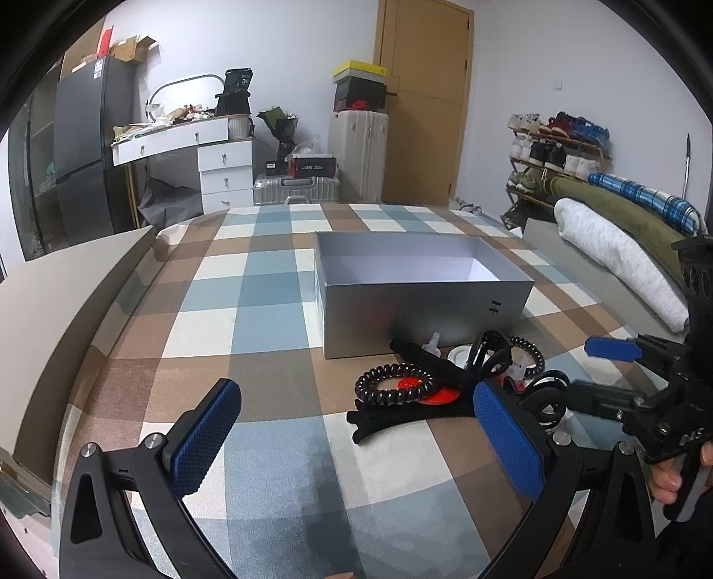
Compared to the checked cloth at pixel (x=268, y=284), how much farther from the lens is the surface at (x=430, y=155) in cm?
Something like 181.4 centimeters.
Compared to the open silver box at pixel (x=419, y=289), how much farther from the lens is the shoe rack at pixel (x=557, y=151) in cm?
Something like 82.0 centimeters.
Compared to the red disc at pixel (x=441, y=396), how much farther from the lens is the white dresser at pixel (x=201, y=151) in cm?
Something like 108.1 centimeters.
